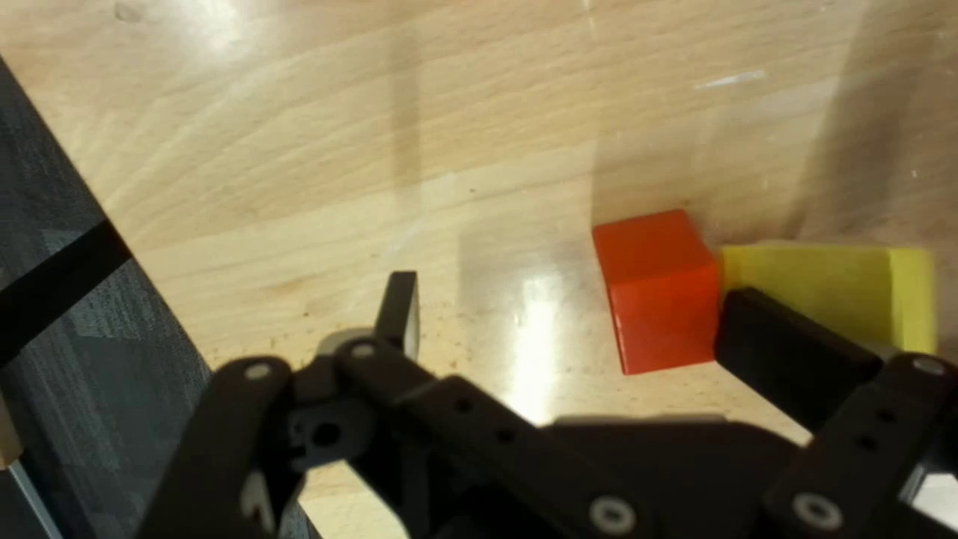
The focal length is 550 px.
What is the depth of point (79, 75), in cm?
15.4
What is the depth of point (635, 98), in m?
0.148
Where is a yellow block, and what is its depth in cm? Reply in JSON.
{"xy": [859, 289], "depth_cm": 13.6}
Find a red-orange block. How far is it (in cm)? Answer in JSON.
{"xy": [656, 260], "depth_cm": 14.7}
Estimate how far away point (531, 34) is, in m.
0.142
